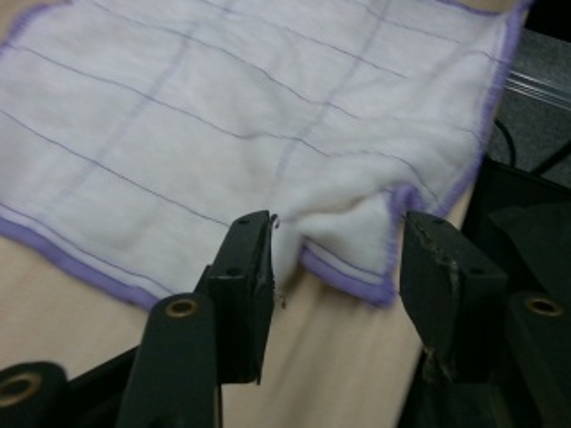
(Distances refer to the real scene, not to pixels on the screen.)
* **the spot at (243,357) to the spot at (391,36) straight line:** 21.9cm
* **the cloth at pixel (197,134) distance from lens:** 18.8cm
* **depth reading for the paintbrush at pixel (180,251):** Paintbrush not found
